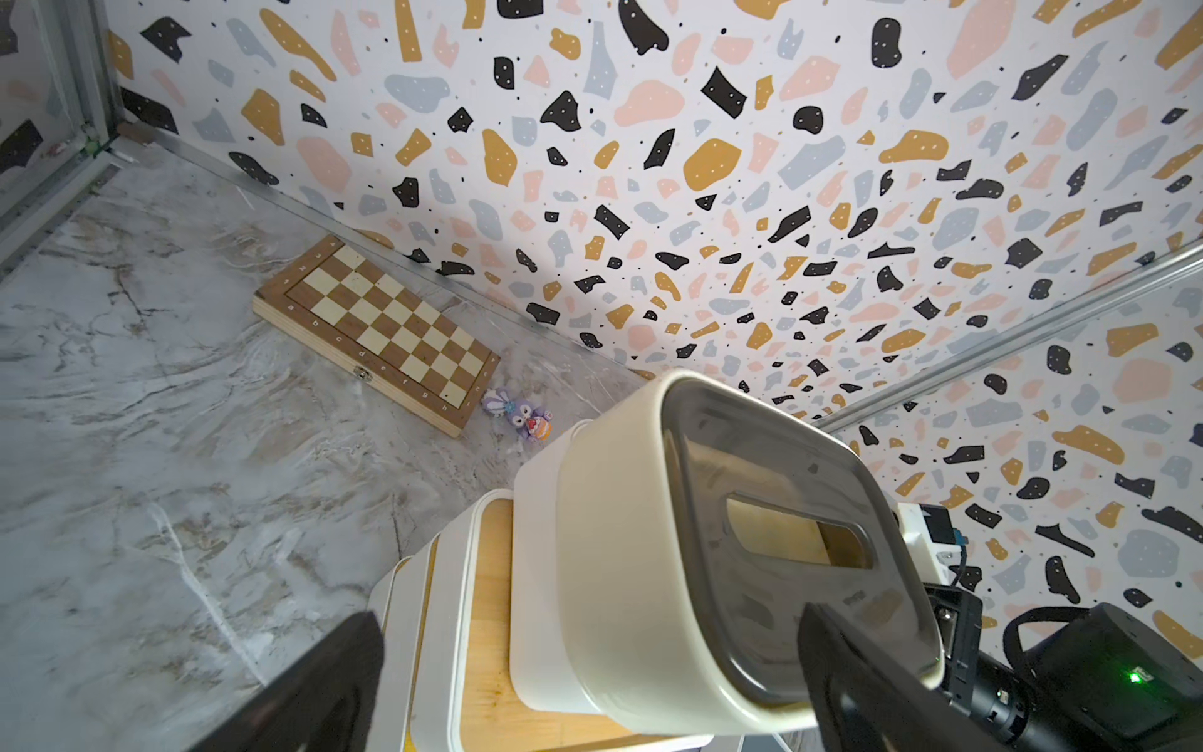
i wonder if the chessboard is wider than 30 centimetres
no
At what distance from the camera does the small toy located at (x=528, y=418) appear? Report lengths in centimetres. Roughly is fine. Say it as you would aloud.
fifty-five centimetres
